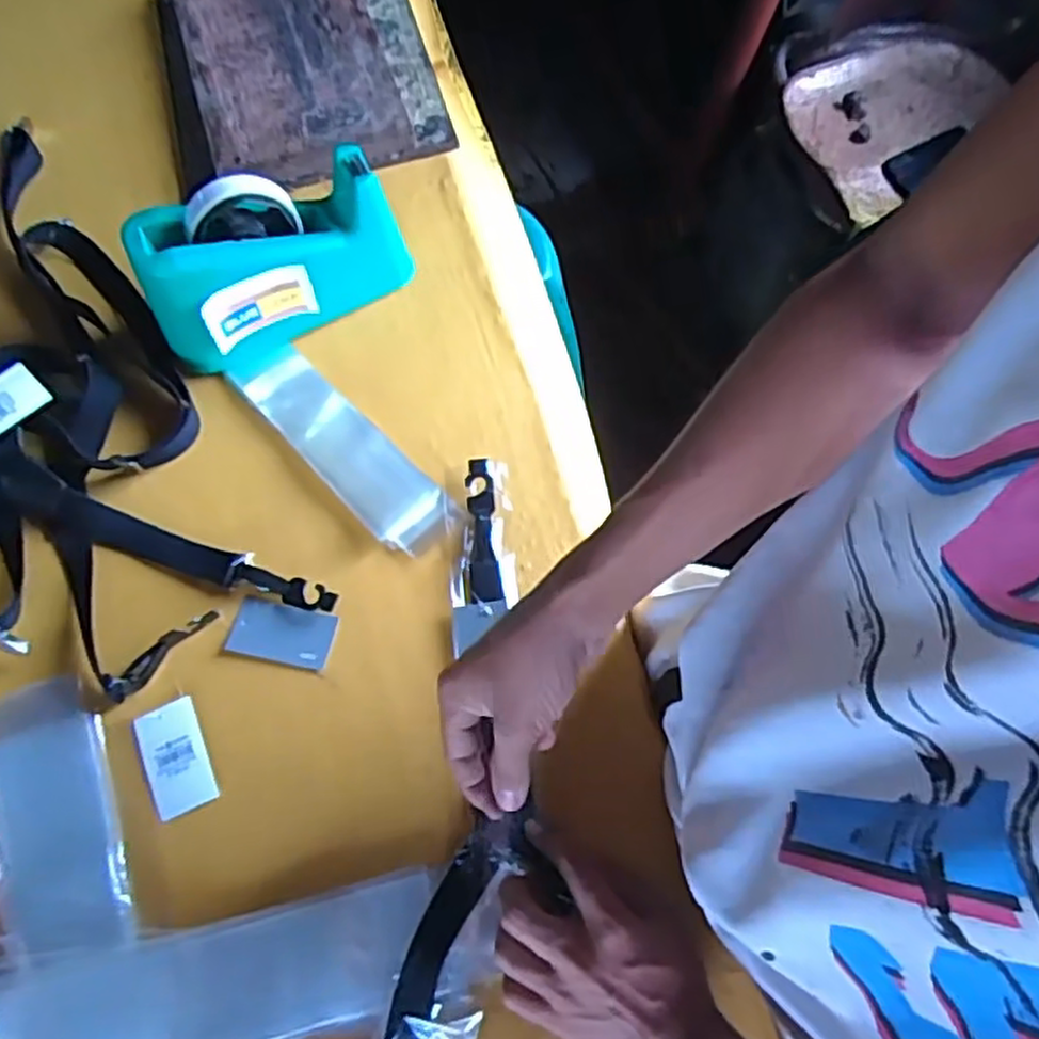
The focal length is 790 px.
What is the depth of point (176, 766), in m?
0.53
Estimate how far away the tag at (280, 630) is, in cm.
55.9
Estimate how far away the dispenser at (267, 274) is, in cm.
61.9
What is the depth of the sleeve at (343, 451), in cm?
61.2
